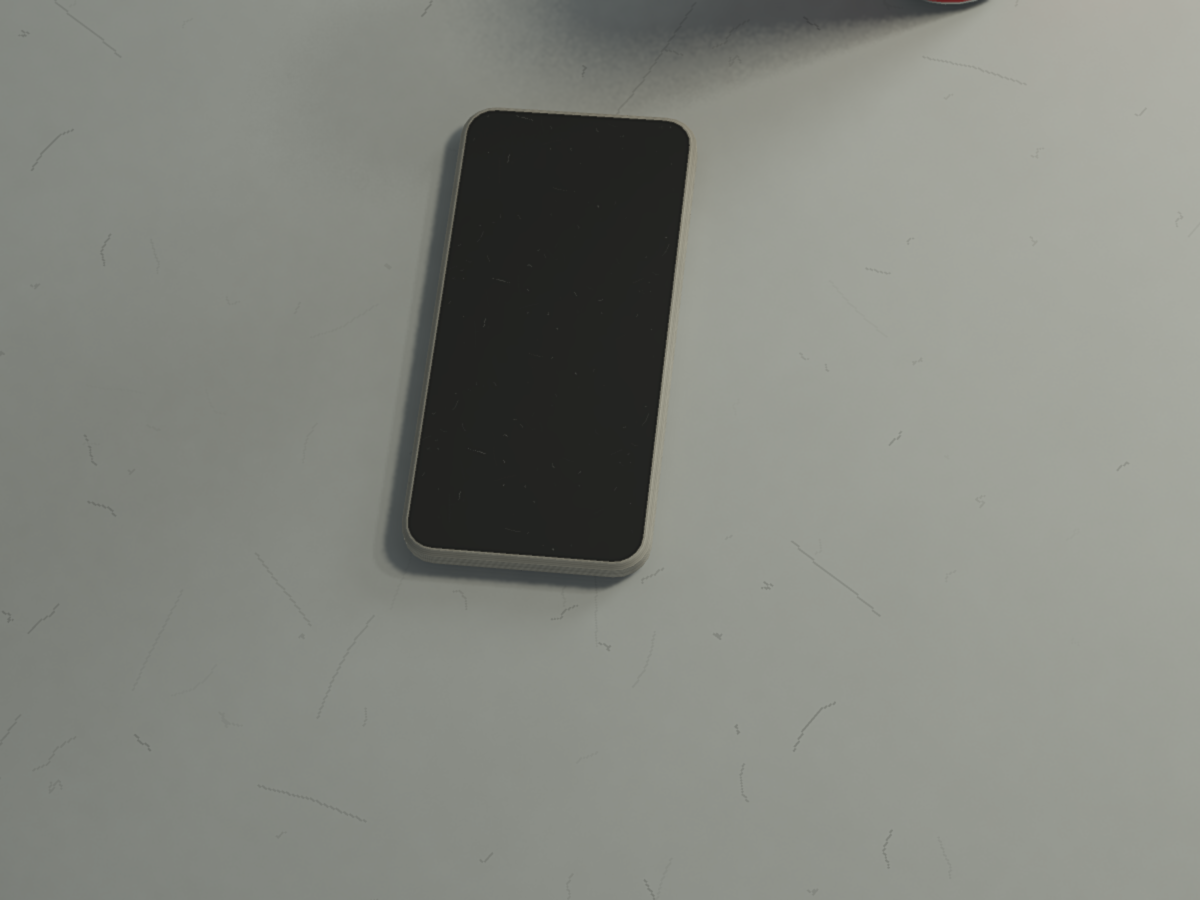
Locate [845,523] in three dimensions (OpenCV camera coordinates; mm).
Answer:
(70, 21, 900)

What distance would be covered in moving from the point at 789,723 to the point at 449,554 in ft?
0.353

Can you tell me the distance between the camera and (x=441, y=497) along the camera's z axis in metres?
0.904

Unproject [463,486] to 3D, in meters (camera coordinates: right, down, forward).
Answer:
(-0.039, 0.010, 0.905)

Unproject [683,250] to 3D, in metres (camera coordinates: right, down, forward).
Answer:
(0.025, -0.059, 0.933)

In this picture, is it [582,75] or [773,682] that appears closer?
[773,682]

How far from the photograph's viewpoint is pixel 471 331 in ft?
3.036

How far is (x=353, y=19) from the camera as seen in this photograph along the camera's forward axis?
0.984 metres

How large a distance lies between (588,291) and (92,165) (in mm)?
162

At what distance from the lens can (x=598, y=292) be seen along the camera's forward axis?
36.53 inches

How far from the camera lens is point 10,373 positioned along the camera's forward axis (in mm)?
940

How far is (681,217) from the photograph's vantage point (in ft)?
3.073

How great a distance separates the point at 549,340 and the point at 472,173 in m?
0.062

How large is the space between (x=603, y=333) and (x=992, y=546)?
0.129 m

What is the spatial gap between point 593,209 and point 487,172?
0.114 feet

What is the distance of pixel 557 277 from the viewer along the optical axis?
93.1 centimetres

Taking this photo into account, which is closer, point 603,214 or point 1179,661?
point 1179,661

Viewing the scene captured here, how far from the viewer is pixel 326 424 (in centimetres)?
92.5

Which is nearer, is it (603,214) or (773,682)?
(773,682)

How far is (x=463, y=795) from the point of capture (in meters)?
0.874

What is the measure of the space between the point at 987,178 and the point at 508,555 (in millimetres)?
186
